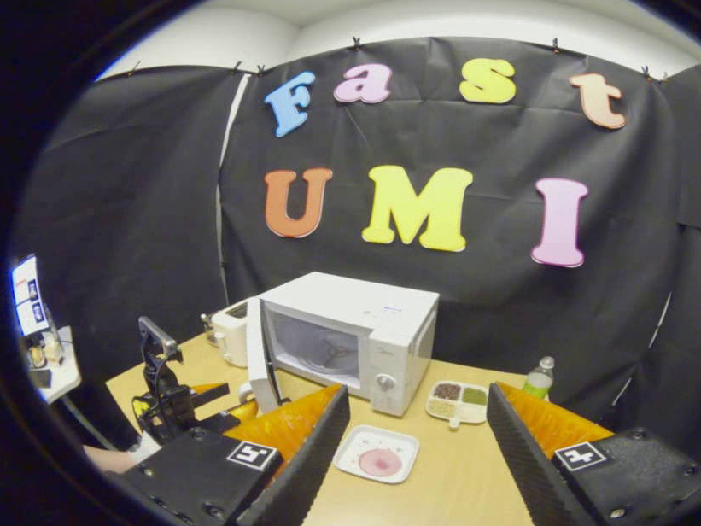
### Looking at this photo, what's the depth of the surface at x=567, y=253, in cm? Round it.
62

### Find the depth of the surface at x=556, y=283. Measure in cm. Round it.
65

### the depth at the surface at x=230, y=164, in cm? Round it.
124

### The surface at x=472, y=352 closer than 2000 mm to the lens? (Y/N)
Y

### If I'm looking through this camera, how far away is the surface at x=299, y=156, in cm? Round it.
101

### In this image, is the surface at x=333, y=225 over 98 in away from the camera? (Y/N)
N

